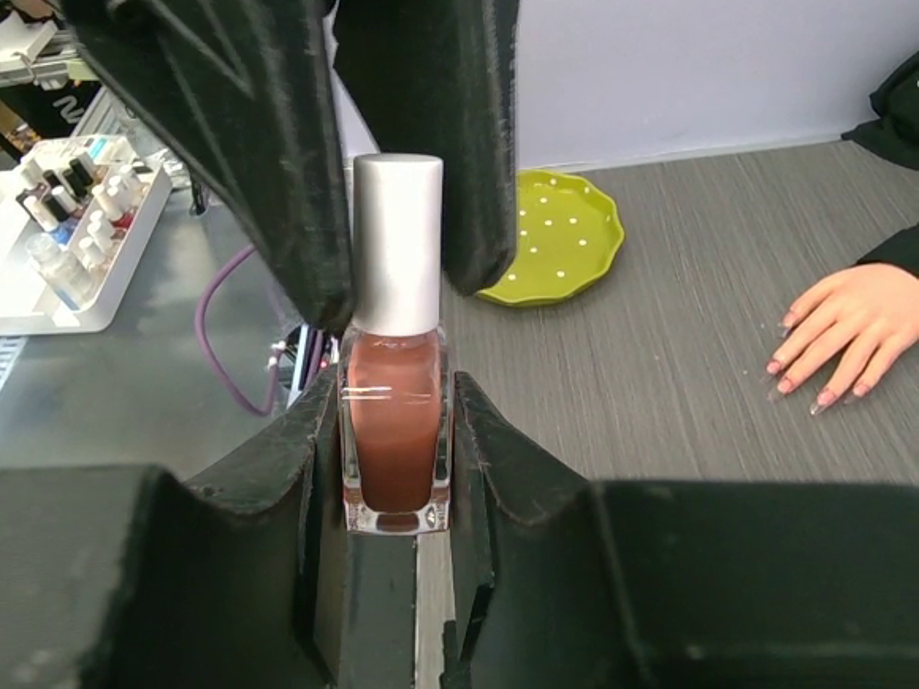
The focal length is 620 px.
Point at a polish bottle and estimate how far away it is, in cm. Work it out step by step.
Position in the image: (392, 368)
Edge pixels: (395, 154), (395, 534)
Size in the image = 534 - 154 = 380 px
Actual size ≈ 6.8 cm
Distance from the camera = focal length · actual size / size in the image = 620 · 6.8 / 380 = 11.1 cm
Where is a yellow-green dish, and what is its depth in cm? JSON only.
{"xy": [568, 220], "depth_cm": 67.4}
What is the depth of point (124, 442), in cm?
59.7
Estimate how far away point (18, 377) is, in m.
0.674
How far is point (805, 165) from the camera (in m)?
0.677
